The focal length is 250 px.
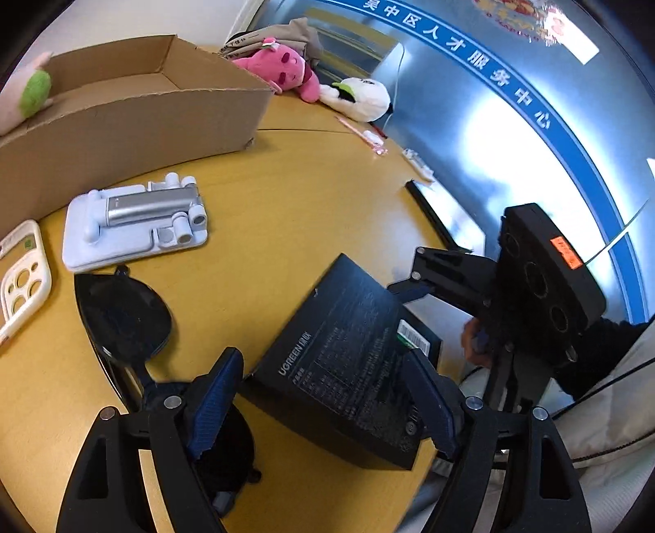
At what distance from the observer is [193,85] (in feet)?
0.79

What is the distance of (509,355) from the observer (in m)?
0.13

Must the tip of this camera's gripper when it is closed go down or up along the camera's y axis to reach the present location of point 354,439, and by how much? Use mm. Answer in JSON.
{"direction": "down", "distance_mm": 39}

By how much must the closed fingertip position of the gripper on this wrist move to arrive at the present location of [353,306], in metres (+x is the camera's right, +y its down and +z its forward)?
(0.017, -0.021, 0.012)

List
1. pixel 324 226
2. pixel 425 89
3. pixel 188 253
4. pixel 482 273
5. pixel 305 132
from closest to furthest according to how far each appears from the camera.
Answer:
1. pixel 188 253
2. pixel 482 273
3. pixel 324 226
4. pixel 305 132
5. pixel 425 89

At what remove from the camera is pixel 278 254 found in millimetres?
197

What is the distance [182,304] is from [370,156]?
443mm

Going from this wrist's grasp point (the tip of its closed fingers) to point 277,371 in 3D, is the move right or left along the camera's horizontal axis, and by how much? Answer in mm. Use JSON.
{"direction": "left", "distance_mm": 20}

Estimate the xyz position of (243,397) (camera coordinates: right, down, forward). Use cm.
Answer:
(-4.5, 6.5, 12.6)

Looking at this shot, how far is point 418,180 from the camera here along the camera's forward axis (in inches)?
20.70

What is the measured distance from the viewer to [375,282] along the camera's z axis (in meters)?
0.16

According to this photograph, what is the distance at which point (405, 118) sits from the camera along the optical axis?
0.62 m

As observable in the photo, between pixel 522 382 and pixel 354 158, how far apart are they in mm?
401

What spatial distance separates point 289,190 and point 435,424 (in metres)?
0.24

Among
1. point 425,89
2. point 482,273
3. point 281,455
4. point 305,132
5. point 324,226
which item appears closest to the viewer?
point 281,455

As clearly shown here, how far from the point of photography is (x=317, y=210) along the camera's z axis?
0.25 m

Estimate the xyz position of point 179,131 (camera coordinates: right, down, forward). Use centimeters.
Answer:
(-12.0, -12.5, 15.5)

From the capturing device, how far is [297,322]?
0.12 m

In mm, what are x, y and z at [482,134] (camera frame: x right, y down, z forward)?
(457, -427, 523)

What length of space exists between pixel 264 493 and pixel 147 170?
10.07 inches

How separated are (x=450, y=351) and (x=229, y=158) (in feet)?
1.05

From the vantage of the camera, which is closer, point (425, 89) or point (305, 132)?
point (305, 132)

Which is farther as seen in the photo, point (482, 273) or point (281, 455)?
point (482, 273)

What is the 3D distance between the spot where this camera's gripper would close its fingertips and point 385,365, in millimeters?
36

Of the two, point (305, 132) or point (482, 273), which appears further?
point (305, 132)

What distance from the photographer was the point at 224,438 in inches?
3.91

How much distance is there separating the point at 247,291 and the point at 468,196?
0.75 m
